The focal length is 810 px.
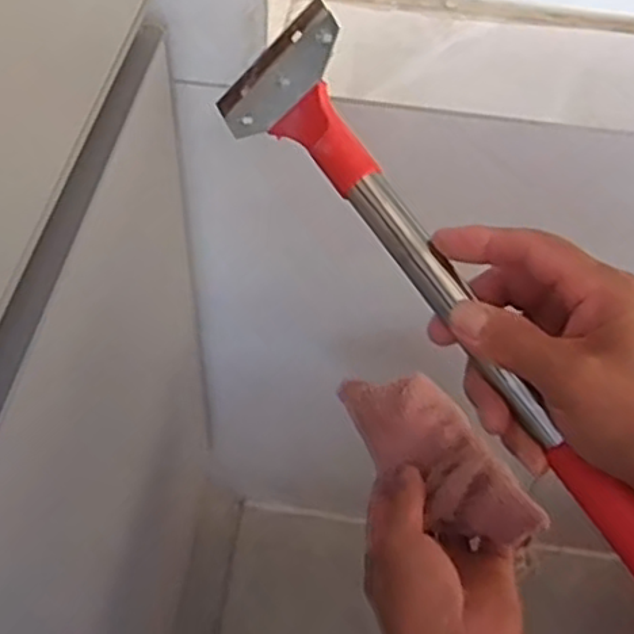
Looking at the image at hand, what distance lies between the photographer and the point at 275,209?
535mm

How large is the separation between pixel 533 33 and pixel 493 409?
0.26 m

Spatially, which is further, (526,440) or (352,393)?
(352,393)

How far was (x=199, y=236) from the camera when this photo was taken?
1.860 ft

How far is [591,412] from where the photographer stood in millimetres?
349

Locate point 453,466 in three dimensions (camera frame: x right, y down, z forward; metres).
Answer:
(0.086, 0.094, 0.527)

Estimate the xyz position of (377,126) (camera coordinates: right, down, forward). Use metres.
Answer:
(0.036, -0.113, 0.471)

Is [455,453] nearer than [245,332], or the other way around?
[455,453]

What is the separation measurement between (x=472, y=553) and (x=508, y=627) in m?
0.08

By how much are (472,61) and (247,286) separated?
0.23m

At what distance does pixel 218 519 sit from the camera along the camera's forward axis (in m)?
0.92

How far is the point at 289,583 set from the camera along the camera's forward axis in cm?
85.0

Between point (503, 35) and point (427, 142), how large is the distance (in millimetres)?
97

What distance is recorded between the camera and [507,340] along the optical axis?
1.214ft

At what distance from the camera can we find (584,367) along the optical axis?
34.7 centimetres

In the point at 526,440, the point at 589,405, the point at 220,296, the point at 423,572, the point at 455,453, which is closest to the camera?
the point at 589,405

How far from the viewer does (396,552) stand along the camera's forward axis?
0.48 meters

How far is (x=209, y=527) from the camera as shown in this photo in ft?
3.00

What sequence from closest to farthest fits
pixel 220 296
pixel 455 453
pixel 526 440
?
1. pixel 526 440
2. pixel 455 453
3. pixel 220 296

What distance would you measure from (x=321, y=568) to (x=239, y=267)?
39.1 cm

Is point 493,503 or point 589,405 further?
point 493,503

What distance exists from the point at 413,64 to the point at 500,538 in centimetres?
29.4

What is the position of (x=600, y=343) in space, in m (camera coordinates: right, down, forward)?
(0.121, 0.011, 0.349)
